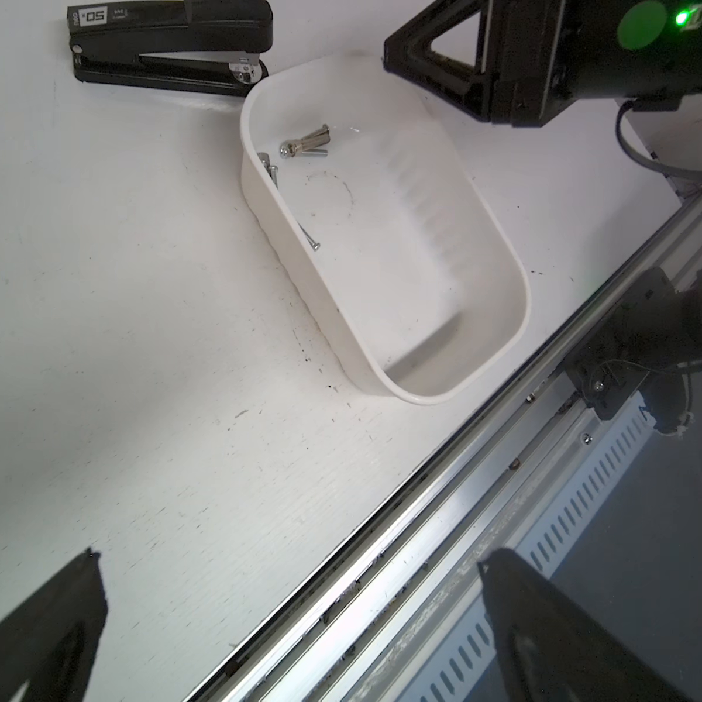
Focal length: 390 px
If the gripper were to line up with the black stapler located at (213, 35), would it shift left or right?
left
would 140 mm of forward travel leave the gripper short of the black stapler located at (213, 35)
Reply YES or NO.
YES
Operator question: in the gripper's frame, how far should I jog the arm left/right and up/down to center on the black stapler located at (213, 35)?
64 mm to the left, 150 mm up
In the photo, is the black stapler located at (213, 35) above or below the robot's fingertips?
above
